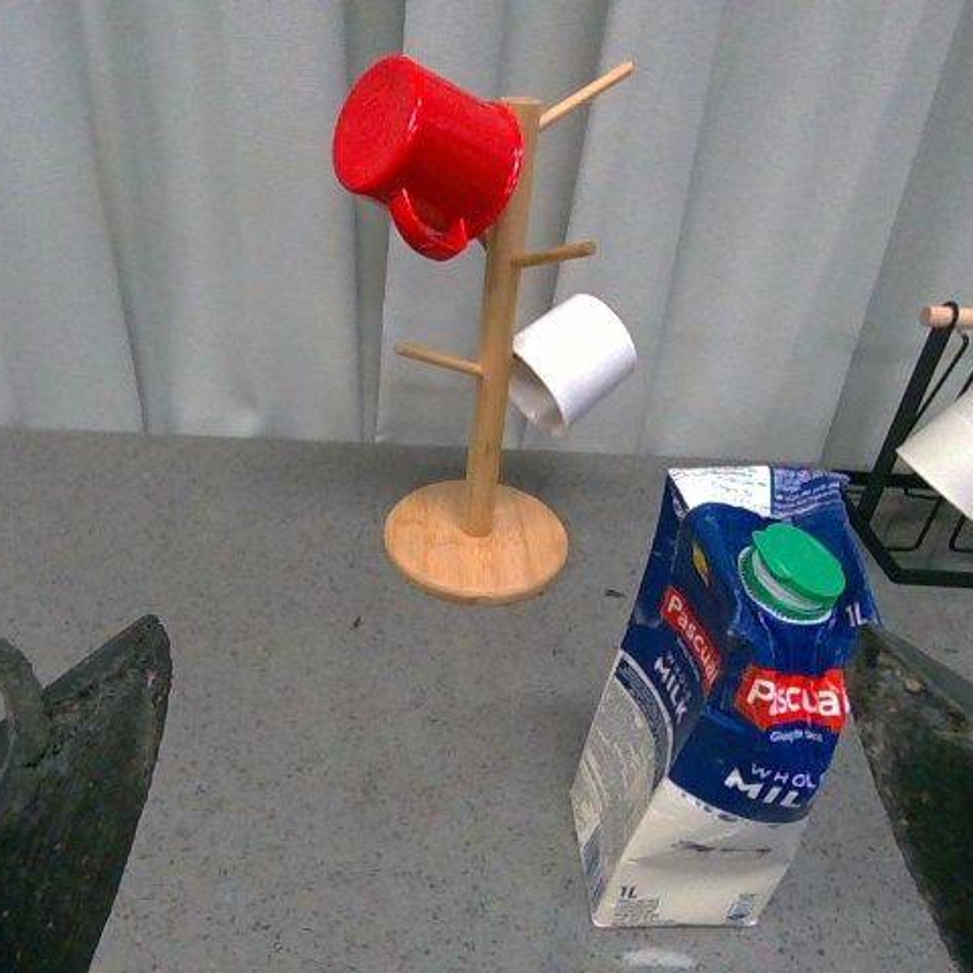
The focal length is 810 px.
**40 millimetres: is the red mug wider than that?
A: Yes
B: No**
A

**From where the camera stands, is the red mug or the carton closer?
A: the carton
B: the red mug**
A

